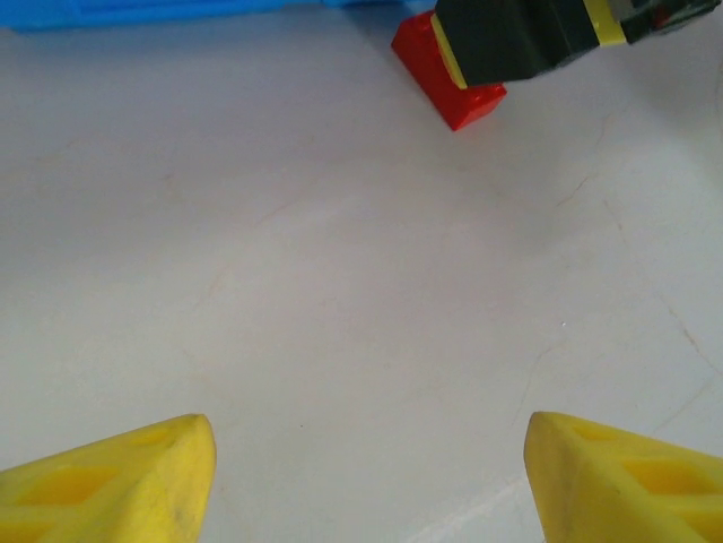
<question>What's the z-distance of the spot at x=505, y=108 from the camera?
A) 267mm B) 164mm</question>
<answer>A</answer>
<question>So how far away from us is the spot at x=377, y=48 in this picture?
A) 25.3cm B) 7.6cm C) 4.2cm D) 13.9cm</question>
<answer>A</answer>
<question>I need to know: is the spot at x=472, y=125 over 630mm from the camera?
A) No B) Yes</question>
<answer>A</answer>
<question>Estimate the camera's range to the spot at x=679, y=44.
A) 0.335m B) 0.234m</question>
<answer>A</answer>
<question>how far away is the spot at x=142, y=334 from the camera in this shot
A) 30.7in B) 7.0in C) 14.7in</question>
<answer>B</answer>
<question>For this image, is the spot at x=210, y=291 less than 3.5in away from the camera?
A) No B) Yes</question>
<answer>A</answer>
